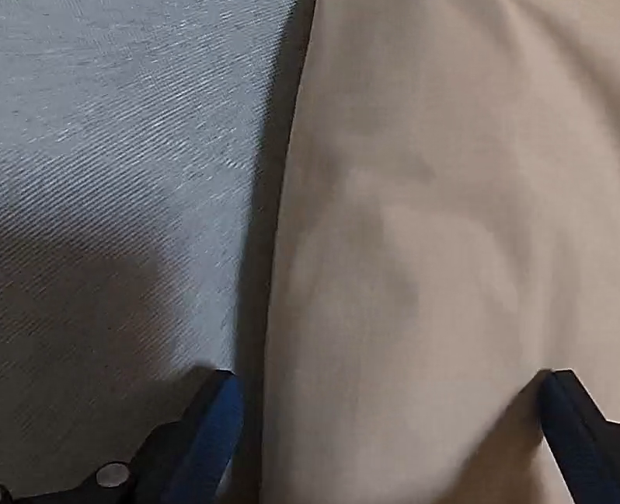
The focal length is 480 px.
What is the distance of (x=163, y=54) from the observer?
0.438ft

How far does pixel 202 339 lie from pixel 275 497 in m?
0.052

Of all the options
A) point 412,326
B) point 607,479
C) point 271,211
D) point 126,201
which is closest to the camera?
point 607,479

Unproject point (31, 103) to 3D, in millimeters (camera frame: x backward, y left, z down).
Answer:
(-112, 79, -40)

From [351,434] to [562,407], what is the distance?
5.4cm

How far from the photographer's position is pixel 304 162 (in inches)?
5.06

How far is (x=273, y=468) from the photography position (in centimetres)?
12.0

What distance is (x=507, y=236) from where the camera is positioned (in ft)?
0.375

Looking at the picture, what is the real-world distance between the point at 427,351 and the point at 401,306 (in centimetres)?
1.3

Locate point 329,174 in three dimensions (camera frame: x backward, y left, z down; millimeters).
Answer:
(-121, -5, -20)

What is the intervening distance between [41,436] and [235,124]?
0.110m

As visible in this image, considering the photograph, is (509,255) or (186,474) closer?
(186,474)

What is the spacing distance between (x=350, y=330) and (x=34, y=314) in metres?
0.085

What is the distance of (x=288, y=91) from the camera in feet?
0.523

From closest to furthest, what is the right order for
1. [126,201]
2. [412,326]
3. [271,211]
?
[412,326]
[126,201]
[271,211]

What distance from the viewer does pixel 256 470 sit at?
147mm

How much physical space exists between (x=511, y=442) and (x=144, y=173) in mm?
128

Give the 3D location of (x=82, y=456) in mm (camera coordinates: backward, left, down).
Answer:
(-117, 67, 57)

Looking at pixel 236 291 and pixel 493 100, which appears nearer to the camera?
pixel 493 100

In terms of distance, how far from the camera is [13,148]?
110 mm

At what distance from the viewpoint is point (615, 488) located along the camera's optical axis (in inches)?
2.84

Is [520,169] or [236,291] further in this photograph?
[236,291]

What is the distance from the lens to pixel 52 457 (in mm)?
111
